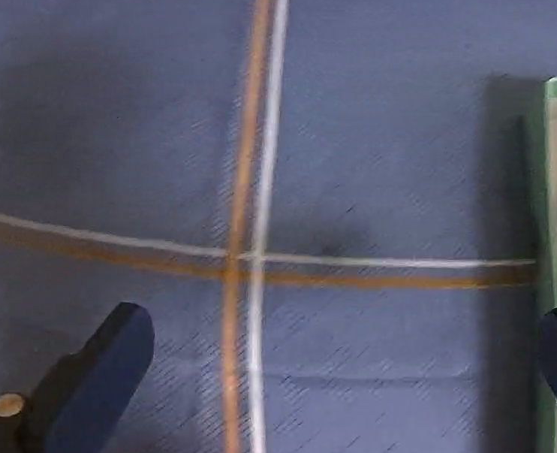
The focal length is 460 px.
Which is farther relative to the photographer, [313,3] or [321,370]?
[313,3]

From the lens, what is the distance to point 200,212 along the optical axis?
190 mm

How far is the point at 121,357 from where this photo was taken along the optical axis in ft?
0.316

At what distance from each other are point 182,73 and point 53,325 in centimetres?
12.9

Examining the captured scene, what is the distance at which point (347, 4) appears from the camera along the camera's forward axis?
0.213 metres

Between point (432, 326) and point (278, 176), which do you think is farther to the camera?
point (278, 176)

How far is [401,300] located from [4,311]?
0.572ft

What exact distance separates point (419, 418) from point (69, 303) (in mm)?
149

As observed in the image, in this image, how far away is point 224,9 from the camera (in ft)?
0.711

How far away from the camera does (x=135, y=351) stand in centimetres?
10.4

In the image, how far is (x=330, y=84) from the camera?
0.201m

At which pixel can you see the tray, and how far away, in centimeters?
(552, 214), 14.8 centimeters

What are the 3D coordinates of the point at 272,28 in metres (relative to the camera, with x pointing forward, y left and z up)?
(0.211, 0.004, 0.096)

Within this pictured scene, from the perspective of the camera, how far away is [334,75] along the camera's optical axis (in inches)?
7.96

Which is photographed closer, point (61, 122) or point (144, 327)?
point (144, 327)

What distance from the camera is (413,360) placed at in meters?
0.168

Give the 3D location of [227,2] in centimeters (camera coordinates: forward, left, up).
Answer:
(21.7, 2.9, 11.4)

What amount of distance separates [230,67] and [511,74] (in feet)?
0.452
